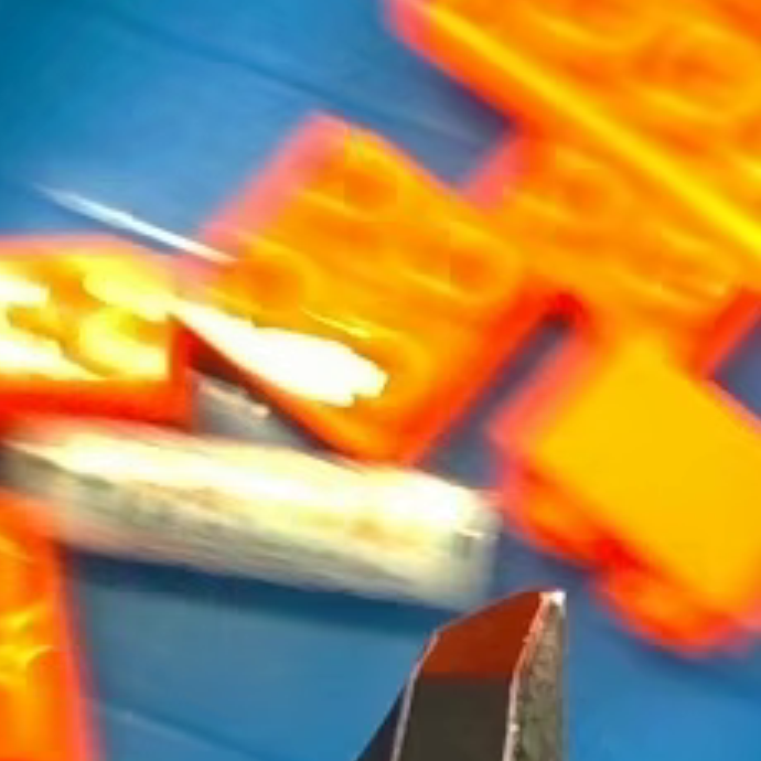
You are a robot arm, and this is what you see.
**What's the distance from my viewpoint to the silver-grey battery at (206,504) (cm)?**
Somewhere near 14.1 cm.

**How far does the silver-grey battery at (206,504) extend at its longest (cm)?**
Around 5.5 cm, longest side.

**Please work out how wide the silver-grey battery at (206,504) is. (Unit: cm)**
1.4 cm

